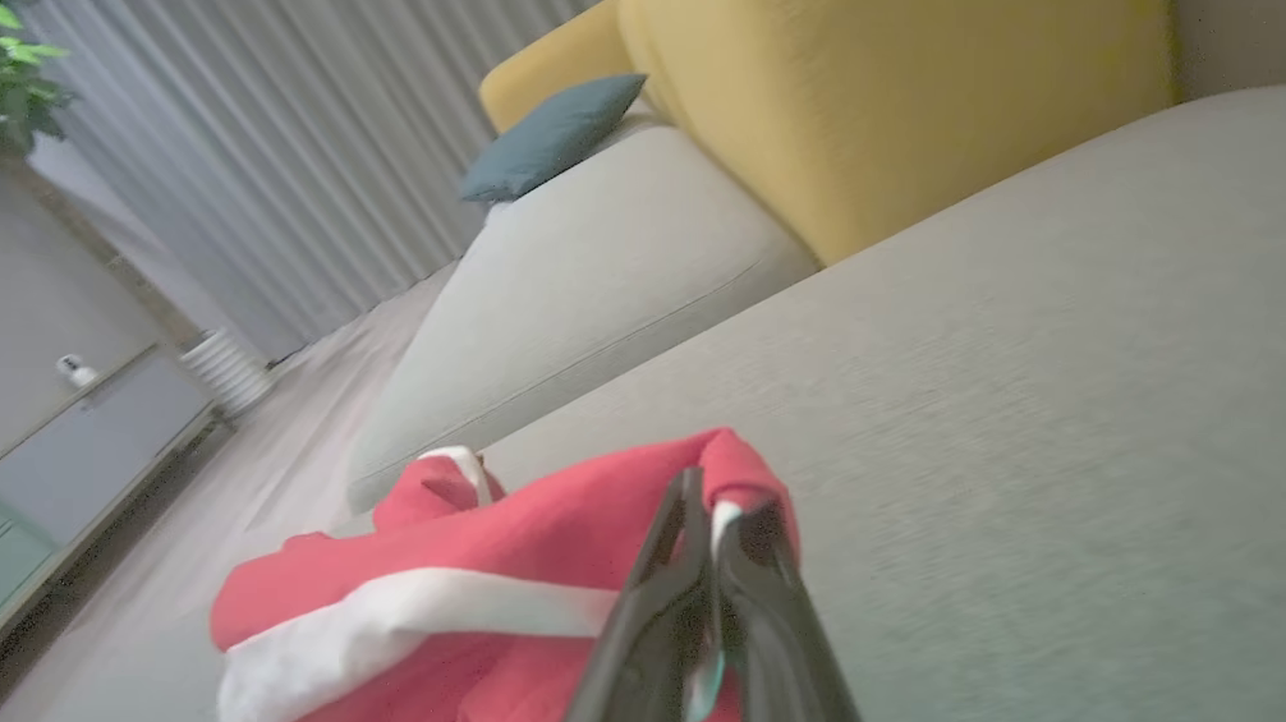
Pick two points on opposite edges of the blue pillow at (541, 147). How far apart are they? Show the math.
Real size ≈ 51.9 cm
Opposite edges: (477, 200), (632, 74)
Apparent size = √((632 - 477)² + (200 - 74)²) = 200 px
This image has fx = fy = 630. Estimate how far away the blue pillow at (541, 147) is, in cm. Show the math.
Distance = focal length × real size / apparent size = 630 × 51.9 / 200 = 163.5 cm
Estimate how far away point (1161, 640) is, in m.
0.159
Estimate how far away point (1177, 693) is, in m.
0.149
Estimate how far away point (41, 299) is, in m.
2.547
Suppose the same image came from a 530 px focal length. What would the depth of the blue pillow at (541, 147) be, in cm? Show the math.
Distance = focal length × real size / apparent size = 530 × 51.9 / 200 = 137.5 cm
